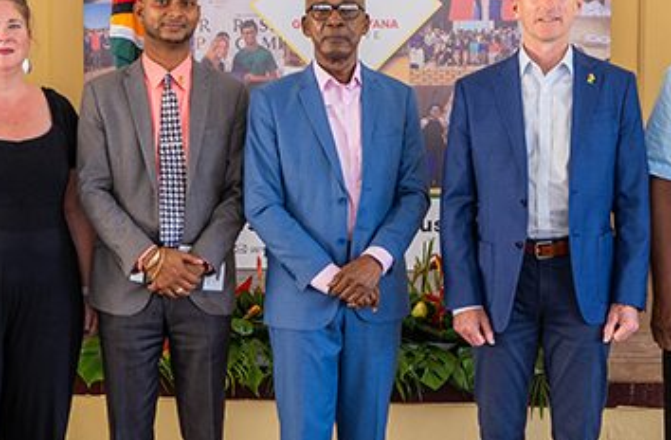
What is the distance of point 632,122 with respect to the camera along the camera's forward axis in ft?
12.3

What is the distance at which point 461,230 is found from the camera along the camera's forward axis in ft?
12.5

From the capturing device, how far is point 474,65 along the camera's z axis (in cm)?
838

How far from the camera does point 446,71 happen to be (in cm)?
838

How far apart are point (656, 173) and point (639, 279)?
1.04ft

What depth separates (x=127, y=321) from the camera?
3.90 metres

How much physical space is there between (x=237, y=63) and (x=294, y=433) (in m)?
4.84

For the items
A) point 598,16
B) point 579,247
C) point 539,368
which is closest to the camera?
point 579,247

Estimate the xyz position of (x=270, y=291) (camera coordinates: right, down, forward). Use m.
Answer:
(-0.18, 0.19, 3.87)

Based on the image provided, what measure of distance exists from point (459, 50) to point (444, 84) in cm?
22

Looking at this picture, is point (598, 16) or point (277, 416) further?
point (598, 16)

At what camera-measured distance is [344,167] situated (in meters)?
3.88

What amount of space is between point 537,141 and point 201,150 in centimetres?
92

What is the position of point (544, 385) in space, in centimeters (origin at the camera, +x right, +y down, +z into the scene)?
(70, 55, 473)

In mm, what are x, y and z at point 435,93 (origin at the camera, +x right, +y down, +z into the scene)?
(588, -746, 8404)

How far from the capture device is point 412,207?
3.88 metres

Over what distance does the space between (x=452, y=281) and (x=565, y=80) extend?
2.01 ft

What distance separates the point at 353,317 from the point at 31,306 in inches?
34.8

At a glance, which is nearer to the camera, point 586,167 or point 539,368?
point 586,167

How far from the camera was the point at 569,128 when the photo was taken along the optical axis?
148 inches

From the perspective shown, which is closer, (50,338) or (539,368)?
(50,338)

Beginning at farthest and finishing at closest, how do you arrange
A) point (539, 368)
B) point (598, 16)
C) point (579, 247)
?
point (598, 16) → point (539, 368) → point (579, 247)

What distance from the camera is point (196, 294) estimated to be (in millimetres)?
3880
